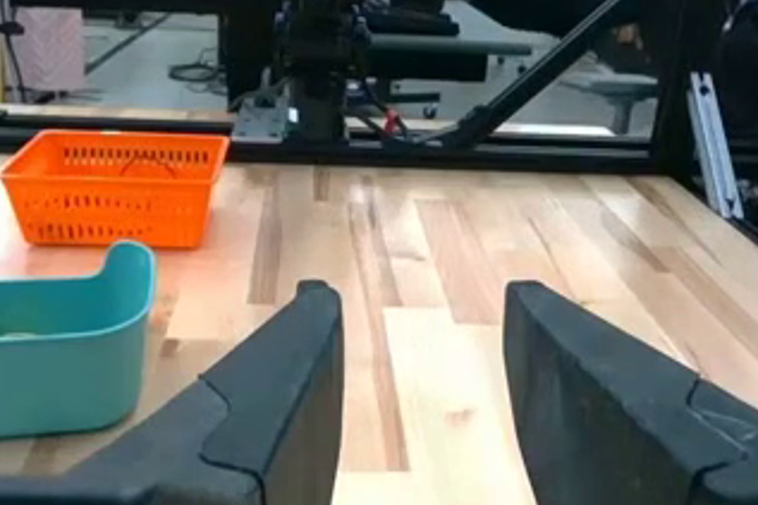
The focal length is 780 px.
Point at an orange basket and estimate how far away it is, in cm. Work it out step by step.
Position in the image: (106, 185)
Edges: (5, 185), (211, 192)
Apparent size = √((211 − 5)² + (192 − 185)²) = 206 px
Physical size ≈ 14.0 cm
Depth = focal length × physical size ÷ apparent size = 780 × 14.0 ÷ 206 = 53.0 cm
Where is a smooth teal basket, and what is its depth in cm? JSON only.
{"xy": [22, 369], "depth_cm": 33.3}
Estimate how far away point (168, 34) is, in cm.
575.2
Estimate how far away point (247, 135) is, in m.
0.77
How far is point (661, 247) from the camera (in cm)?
61.3
